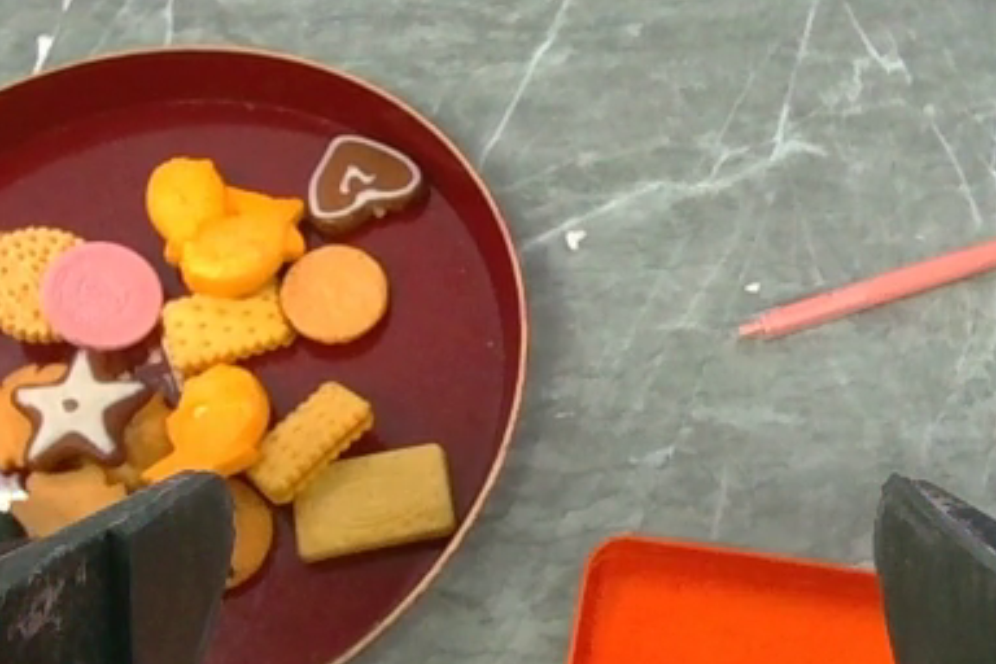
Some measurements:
**Would the orange cookie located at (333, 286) turn out narrow enough for fingers spreading to 90 millimetres? True or false?**
true

**answer left or right: which way must the orange cookie move to be horizontally centred in the image?**
right

